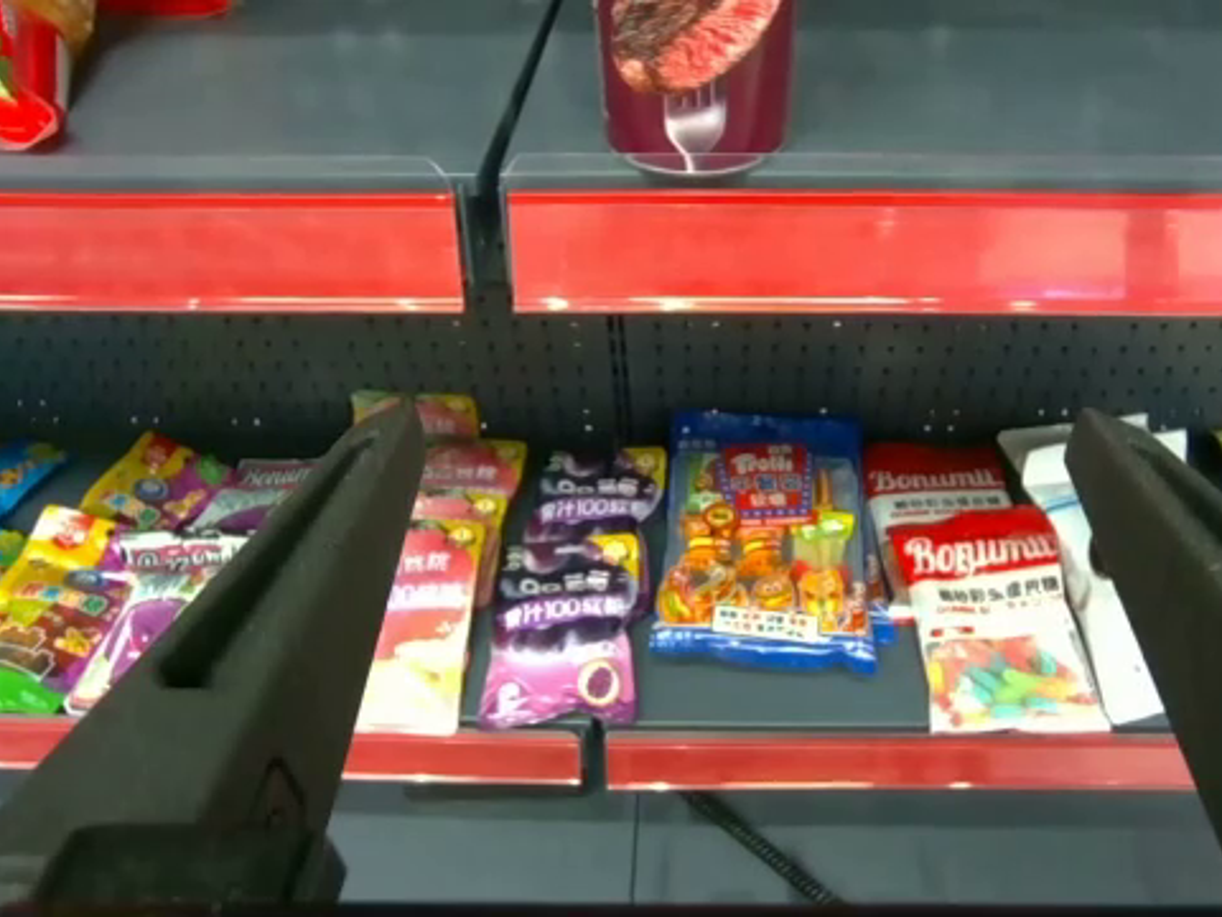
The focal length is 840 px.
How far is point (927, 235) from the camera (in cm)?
28.0
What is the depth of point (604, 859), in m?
0.94
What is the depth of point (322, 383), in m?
0.77
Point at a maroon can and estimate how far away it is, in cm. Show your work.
Position in the image: (693, 52)
Edges: (604, 87), (787, 87)
Size in the image = 787 − 604 = 183 px
Actual size ≈ 6.1 cm
Depth = focal length × actual size / size in the image = 840 × 6.1 / 183 = 28.0 cm
